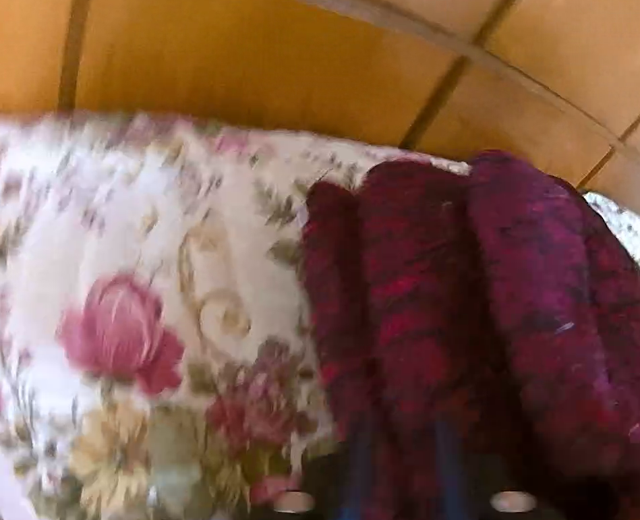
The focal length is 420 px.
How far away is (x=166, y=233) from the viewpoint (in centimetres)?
23.4

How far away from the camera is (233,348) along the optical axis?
0.204 meters

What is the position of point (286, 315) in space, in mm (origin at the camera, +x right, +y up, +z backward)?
(-19, -30, -227)

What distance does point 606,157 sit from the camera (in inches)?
21.47

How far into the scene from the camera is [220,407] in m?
0.182

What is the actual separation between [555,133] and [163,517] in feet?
1.944

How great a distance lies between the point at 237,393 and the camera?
7.46 inches

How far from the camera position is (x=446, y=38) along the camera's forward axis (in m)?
0.357

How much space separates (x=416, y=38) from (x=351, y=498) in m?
0.392

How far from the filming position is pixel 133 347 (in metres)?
0.183

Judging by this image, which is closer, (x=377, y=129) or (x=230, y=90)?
(x=230, y=90)

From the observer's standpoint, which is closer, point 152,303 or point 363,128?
point 152,303

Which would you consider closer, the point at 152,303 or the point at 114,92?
the point at 152,303

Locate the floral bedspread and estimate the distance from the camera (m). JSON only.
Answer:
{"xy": [87, 343], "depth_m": 0.174}

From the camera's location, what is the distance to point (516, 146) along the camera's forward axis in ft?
1.628

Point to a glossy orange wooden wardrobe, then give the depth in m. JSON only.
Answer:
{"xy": [268, 20], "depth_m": 0.311}

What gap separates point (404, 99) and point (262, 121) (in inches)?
5.80

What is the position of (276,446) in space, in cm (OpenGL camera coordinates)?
(-2.3, -8.5, -18.0)

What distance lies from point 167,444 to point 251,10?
31.7 centimetres
